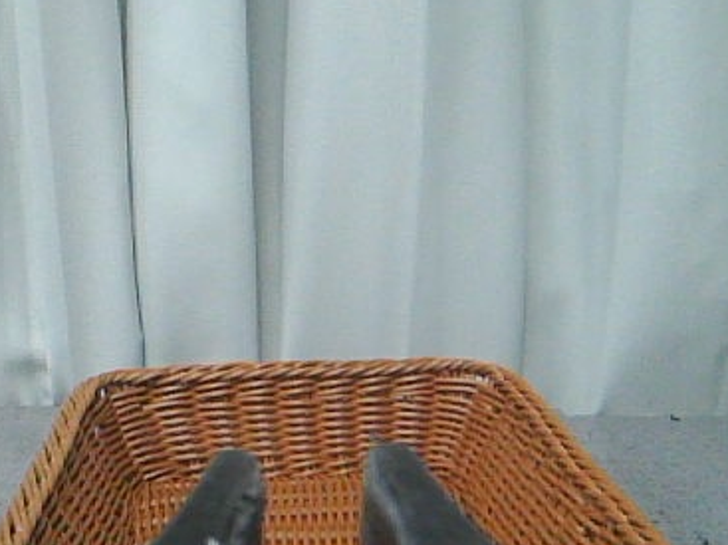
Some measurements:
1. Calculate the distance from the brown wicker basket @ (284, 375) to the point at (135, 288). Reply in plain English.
Straight-line distance, the brown wicker basket @ (284, 375) to the point at (135, 288): 16.7 centimeters.
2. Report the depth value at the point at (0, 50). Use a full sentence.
In camera coordinates, the point at (0, 50) has a depth of 62.9 centimeters.
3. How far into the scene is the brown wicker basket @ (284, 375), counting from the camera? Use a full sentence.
The photo places the brown wicker basket @ (284, 375) at a depth of 54.3 centimeters.
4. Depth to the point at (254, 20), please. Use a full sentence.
Along the camera's viewing axis, the point at (254, 20) is 63.5 centimeters out.
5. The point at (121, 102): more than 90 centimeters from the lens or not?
no
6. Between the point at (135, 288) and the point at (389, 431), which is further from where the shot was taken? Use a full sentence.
Between the point at (389, 431) and the point at (135, 288), the more distant from the lens is the point at (135, 288).
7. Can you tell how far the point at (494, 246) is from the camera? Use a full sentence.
The range from the camera to the point at (494, 246) is 66.8 centimeters.
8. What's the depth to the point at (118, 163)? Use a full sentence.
From where the picture was taken, the point at (118, 163) is about 63.4 centimeters away.
